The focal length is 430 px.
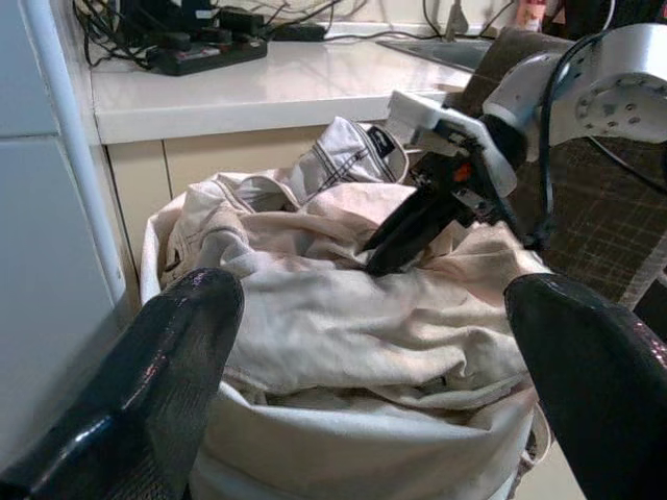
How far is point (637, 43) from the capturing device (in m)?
0.261

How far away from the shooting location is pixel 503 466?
0.334 metres

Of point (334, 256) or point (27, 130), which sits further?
point (334, 256)

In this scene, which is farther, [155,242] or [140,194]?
[140,194]

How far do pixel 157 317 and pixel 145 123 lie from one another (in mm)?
538

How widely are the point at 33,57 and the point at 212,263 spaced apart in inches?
6.12

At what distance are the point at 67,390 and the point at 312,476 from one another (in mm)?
215

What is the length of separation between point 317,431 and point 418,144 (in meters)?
0.194

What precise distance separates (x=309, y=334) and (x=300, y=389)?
0.039 metres

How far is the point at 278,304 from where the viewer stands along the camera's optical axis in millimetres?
278

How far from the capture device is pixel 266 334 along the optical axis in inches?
10.64

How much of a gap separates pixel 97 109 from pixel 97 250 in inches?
12.38

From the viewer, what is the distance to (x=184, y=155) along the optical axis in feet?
1.948

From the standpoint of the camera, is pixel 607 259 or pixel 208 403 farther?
pixel 607 259

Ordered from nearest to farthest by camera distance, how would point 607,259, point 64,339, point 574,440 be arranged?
point 574,440 → point 64,339 → point 607,259

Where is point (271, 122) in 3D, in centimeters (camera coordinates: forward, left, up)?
(64.3, 9.9, 19.4)

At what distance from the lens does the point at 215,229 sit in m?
0.317

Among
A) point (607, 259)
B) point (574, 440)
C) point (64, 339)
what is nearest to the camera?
point (574, 440)

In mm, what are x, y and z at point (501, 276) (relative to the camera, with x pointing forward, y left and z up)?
(347, -136, -22)

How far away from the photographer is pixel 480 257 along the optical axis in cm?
35.7

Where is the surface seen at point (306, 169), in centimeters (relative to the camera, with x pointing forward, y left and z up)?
(47.5, 3.3, 9.0)

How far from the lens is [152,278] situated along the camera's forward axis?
0.302m

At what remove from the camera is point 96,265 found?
305 mm
